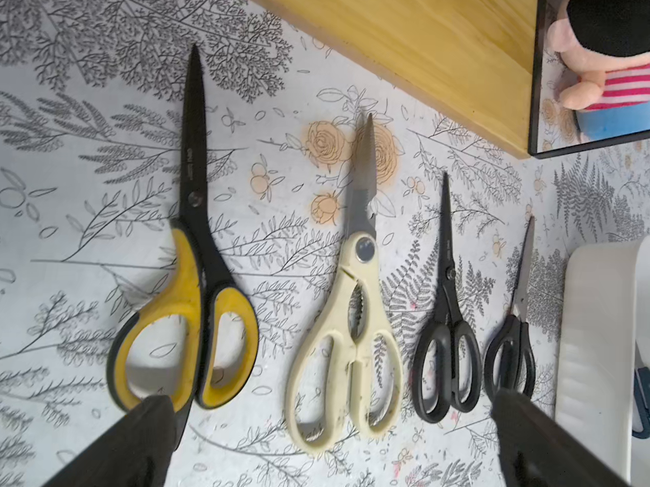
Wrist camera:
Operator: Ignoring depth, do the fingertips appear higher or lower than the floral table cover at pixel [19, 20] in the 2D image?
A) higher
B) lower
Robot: B
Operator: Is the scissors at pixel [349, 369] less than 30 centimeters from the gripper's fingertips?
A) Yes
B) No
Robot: A
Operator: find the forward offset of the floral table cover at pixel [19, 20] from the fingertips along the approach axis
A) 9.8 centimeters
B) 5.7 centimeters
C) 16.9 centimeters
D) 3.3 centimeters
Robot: A
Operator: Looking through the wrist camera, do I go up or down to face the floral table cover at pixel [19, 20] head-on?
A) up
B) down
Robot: A
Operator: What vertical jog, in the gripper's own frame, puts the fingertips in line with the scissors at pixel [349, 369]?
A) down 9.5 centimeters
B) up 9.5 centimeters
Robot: A
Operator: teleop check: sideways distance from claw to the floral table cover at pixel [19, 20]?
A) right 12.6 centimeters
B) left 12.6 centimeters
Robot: B
